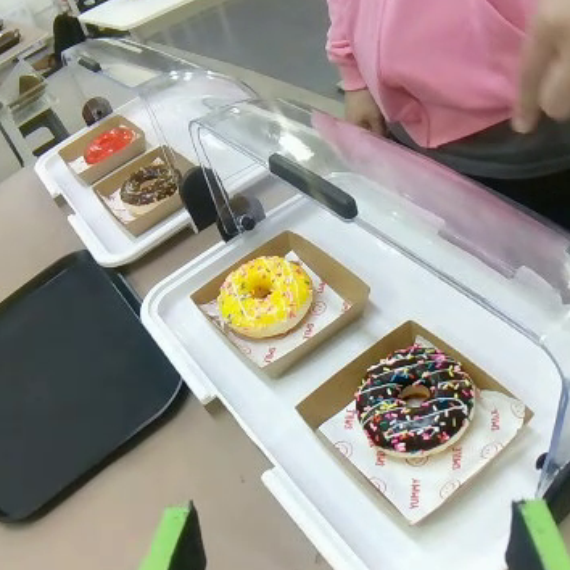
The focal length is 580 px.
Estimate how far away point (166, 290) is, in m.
0.611
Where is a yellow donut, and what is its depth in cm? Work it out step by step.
Pixel: (264, 298)
Edges: (218, 303), (312, 290)
Size in pixels = sqrt((312 - 218)^2 + (303 - 290)^2) = 95 px
Real size: about 9.4 cm
Distance = focal length * real size / size in pixels = 580 * 9.4 / 95 = 57.4 cm
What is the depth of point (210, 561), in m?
0.430
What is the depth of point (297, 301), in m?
0.543
